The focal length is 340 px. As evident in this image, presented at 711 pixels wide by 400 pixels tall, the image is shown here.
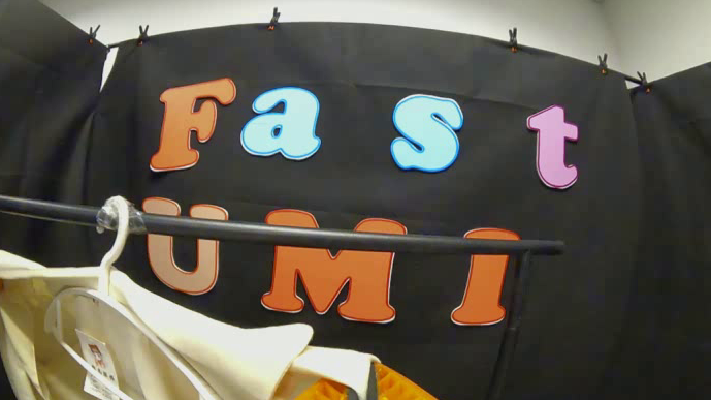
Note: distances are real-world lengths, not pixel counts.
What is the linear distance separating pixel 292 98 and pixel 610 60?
1.331m

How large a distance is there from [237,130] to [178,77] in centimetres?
36.8

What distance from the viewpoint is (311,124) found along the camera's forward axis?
0.918m

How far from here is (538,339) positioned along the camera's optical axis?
0.827m

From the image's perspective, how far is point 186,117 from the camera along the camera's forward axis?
36.72 inches

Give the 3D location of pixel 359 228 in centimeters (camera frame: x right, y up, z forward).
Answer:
(1.1, -8.6, 86.4)

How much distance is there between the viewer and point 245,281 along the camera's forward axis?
872 millimetres

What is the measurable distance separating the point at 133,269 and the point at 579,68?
5.803ft

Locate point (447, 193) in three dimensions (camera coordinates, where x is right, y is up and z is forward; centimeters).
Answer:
(25.1, 2.0, 87.6)

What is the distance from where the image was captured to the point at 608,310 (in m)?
0.827

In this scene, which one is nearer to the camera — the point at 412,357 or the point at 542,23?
the point at 412,357

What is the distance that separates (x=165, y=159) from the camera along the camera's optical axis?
915 millimetres

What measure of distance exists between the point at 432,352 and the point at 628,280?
770mm

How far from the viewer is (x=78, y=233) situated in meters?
0.899

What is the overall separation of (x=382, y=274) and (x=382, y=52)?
29.81 inches

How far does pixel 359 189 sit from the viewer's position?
0.883 metres

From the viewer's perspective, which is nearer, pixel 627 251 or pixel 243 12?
pixel 627 251

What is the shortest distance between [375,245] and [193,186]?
30.80 inches

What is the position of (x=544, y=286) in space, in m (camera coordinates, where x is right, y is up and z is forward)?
(0.569, -0.291, 0.844)

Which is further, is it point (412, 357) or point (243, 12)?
point (243, 12)

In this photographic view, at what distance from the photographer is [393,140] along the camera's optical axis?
0.904 m
